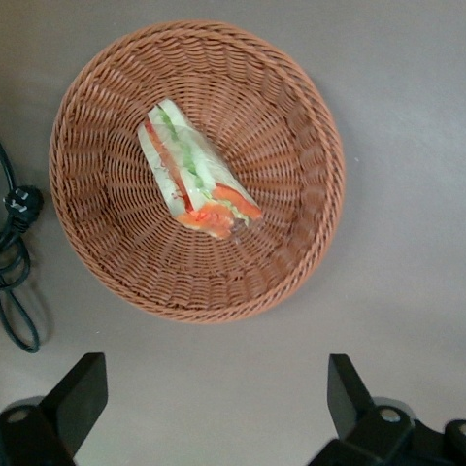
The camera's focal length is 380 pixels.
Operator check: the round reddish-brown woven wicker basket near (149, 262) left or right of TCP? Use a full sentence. The lateral correction needed for the round reddish-brown woven wicker basket near (149, 262) is to the left.
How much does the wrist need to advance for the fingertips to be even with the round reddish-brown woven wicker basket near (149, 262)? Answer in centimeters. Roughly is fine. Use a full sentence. Only counting the approach direction, the round reddish-brown woven wicker basket near (149, 262) is forward of the fingertip plane by 28 cm.
